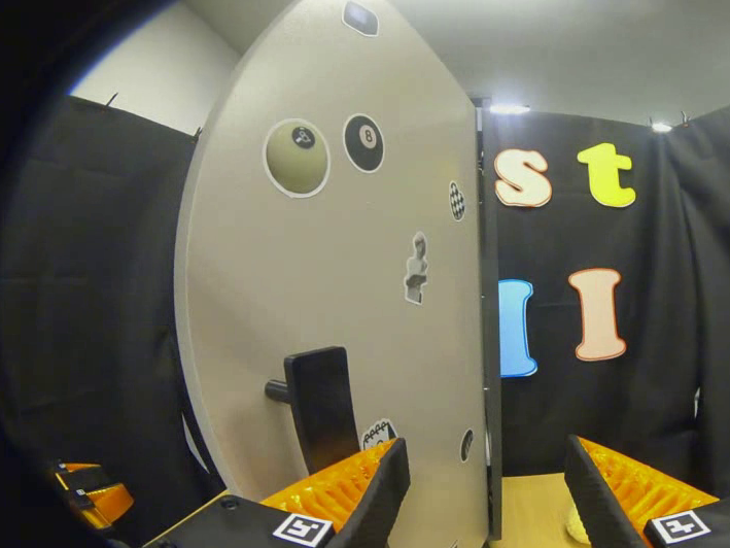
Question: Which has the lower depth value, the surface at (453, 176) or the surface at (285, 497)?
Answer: The surface at (285, 497)

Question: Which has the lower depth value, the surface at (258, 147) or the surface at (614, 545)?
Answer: The surface at (614, 545)

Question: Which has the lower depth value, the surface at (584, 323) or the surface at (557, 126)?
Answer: The surface at (584, 323)

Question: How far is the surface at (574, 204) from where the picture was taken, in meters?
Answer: 0.840 m

